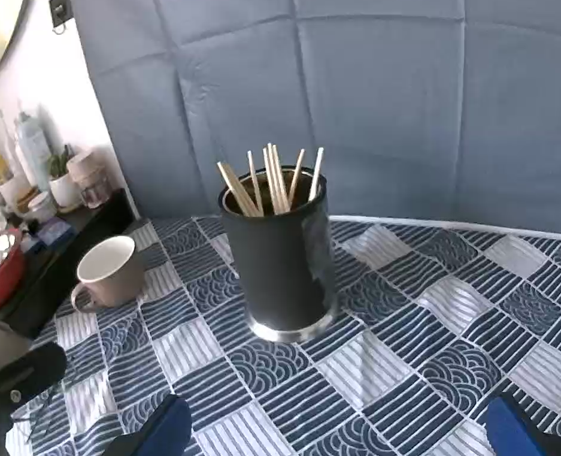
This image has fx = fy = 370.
patterned tablecloth pixel = [455, 376]
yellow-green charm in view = No
